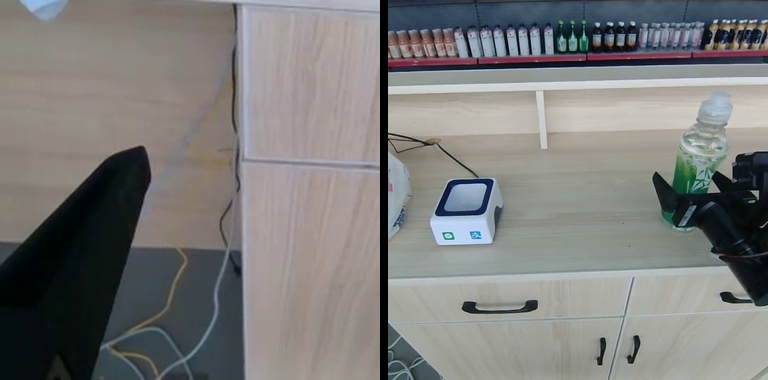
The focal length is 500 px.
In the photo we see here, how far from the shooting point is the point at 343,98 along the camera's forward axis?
323 mm

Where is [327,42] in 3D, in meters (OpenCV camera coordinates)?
(0.080, -0.086, 0.293)

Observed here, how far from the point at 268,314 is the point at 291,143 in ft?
0.832

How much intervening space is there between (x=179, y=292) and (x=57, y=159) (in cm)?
39.6

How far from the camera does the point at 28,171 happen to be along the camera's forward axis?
119.6cm

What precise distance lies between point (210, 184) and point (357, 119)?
79.2 cm

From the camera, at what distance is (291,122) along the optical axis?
0.344m

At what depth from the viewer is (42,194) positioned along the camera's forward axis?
124.4 centimetres

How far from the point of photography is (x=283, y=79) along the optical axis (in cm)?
31.8

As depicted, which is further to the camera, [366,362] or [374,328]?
[366,362]

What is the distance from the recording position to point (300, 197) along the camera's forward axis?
400 mm

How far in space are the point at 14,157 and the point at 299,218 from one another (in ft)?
2.856

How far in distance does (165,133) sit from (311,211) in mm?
657

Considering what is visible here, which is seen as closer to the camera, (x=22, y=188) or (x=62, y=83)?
(x=62, y=83)

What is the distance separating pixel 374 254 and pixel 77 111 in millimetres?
733

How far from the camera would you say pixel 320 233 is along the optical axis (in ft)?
1.417

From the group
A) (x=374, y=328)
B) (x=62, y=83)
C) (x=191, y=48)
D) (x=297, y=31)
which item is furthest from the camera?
(x=62, y=83)

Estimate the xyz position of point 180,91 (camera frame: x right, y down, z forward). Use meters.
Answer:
(-0.011, -0.175, 0.958)

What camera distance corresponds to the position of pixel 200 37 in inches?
34.11

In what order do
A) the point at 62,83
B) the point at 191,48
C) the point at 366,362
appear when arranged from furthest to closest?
the point at 62,83, the point at 191,48, the point at 366,362

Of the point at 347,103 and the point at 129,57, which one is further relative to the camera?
the point at 129,57

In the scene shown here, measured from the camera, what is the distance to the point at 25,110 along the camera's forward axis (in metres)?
1.065

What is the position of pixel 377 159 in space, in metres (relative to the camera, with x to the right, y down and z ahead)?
(0.136, -0.022, 0.356)
